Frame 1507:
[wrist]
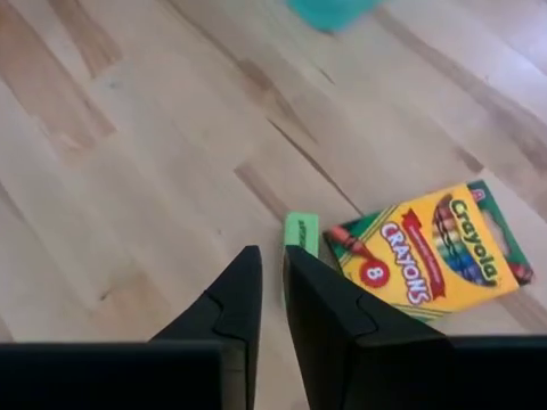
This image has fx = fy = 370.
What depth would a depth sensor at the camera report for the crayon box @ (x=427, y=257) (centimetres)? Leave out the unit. 23.6
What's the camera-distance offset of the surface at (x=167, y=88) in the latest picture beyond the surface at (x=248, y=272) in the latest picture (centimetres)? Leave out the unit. 18.6
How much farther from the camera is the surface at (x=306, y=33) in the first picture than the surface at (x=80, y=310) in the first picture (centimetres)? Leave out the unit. 5.9
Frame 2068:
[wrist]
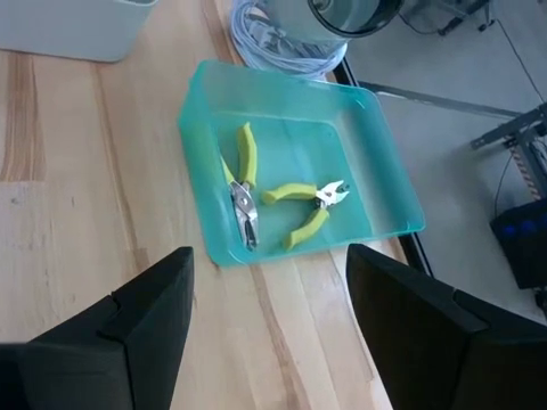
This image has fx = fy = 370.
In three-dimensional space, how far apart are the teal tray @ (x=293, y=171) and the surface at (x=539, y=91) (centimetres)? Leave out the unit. 458.4
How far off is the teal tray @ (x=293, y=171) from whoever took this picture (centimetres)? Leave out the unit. 43.8
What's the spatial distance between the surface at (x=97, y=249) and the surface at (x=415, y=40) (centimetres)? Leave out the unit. 330.7
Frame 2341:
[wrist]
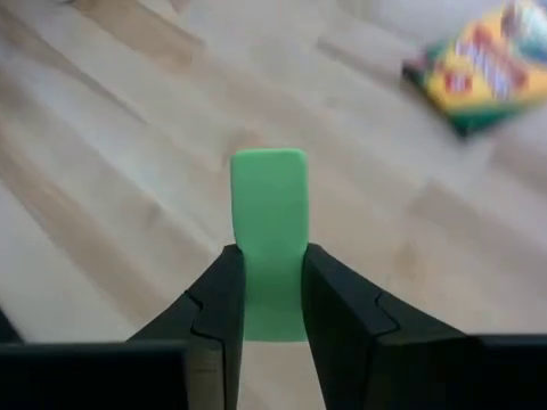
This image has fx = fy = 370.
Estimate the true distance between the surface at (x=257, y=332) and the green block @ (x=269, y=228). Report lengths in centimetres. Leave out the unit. 3.1
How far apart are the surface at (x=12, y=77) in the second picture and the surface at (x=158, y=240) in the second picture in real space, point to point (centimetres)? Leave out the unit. 18.2
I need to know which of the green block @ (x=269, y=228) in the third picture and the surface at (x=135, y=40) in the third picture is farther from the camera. surface at (x=135, y=40) in the third picture
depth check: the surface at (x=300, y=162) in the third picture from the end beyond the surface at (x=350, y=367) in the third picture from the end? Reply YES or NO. YES
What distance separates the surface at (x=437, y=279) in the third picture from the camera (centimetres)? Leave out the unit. 23.6
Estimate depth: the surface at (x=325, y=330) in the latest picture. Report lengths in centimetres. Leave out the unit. 9.1
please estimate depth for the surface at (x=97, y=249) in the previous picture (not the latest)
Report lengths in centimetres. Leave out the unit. 28.0
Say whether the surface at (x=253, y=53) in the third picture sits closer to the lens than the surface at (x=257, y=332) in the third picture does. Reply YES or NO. NO
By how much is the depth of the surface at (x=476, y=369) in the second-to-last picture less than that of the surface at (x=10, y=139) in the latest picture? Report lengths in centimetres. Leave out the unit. 26.3
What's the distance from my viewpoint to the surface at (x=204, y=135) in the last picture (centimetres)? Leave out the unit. 29.4
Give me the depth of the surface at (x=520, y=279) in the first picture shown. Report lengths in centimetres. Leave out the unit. 24.1
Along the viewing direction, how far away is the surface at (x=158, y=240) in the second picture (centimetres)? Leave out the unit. 31.2
